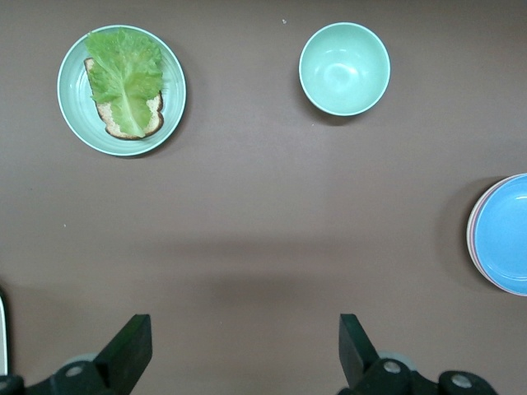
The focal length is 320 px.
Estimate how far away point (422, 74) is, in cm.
51.8
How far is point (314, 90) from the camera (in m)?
0.501
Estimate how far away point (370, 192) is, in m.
0.530
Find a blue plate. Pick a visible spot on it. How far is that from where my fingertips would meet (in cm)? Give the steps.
Where the fingertips would meet: at (246, 321), depth ~ 16.4 cm
Blue plate: at (500, 224), depth ~ 52.5 cm
Ahead = object depth - fingertip depth = 52.5 - 16.4 = 36.1 cm
Right of the fingertips ~ 39.9 cm
Down from the fingertips ~ -2.4 cm
Straight-line distance = sqrt(ahead**2 + right**2 + down**2) = sqrt(36.1**2 + 39.9**2 + (-2.4)**2) = 53.9 cm
